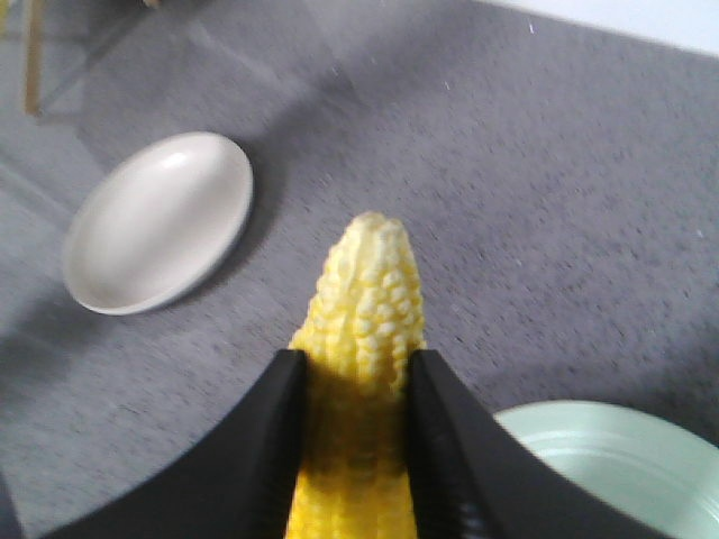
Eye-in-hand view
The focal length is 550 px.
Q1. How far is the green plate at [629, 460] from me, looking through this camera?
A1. 253 mm

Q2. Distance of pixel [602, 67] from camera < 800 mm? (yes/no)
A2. yes

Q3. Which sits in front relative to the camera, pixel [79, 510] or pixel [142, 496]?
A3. pixel [142, 496]

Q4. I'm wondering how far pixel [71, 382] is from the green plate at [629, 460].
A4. 415 mm

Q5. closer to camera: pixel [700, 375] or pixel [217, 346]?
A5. pixel [700, 375]

